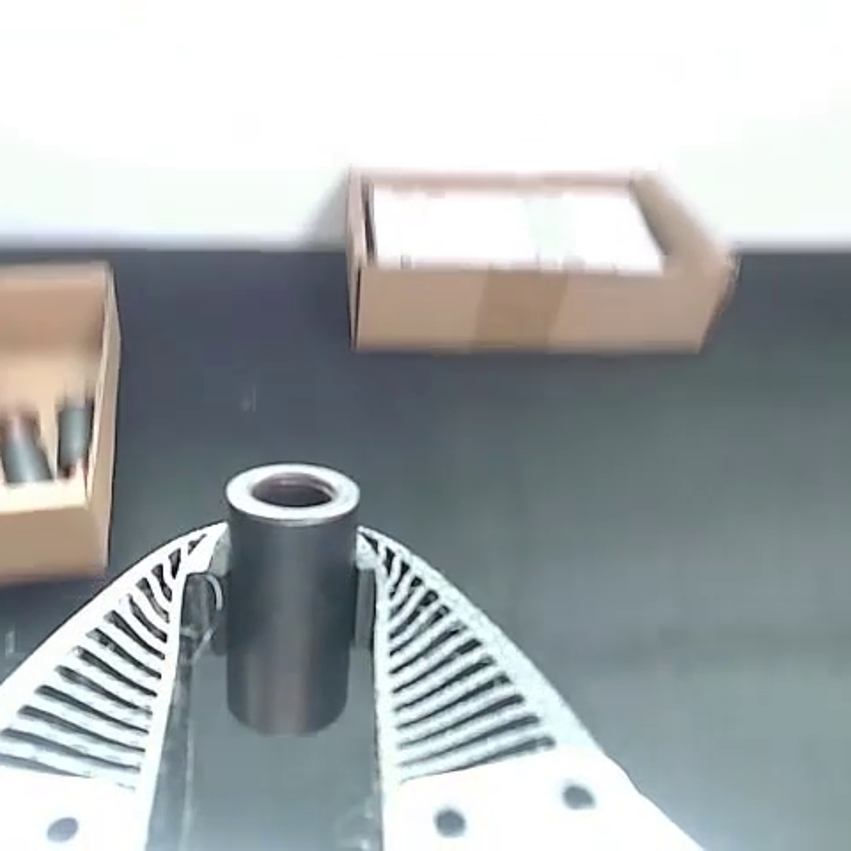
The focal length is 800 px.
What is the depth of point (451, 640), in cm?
10.1
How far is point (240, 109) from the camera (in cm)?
45.3
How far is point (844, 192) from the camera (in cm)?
49.9
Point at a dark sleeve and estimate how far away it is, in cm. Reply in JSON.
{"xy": [286, 598], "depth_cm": 11.7}
